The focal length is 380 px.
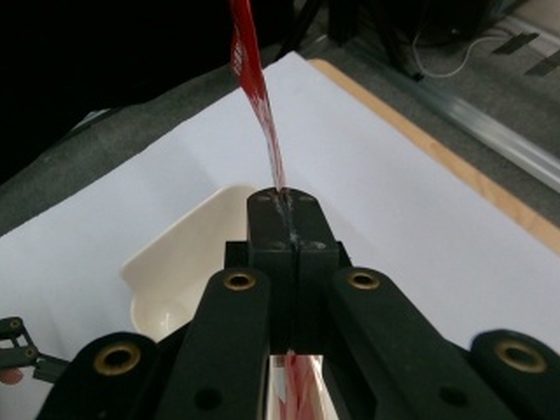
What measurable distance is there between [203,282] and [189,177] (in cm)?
13.1

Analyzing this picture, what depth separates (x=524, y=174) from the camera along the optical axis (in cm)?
115.1

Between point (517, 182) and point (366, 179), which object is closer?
point (366, 179)

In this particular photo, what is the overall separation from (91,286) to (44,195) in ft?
3.452

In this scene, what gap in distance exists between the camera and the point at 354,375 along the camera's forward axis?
2.72 inches

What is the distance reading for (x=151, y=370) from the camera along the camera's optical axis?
54 millimetres

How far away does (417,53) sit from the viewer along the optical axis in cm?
144.4

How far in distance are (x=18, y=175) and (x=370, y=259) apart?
1.383 m

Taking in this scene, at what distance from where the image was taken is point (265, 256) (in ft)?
0.265

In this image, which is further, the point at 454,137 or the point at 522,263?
the point at 454,137

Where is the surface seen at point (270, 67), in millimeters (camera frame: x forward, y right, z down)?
(505, -13, -190)

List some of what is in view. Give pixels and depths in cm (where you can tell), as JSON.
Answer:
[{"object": "packet", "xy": [254, 97]}, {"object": "bin", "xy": [175, 263], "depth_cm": 31.7}]

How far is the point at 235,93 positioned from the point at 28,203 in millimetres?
1081

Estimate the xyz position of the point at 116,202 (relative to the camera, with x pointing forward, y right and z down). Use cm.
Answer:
(42.2, -18.6, -0.9)

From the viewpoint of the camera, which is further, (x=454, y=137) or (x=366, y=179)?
(x=454, y=137)

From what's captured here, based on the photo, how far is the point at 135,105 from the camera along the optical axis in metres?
1.395

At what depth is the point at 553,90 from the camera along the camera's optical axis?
1.282 metres

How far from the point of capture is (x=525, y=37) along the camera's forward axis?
4.638ft
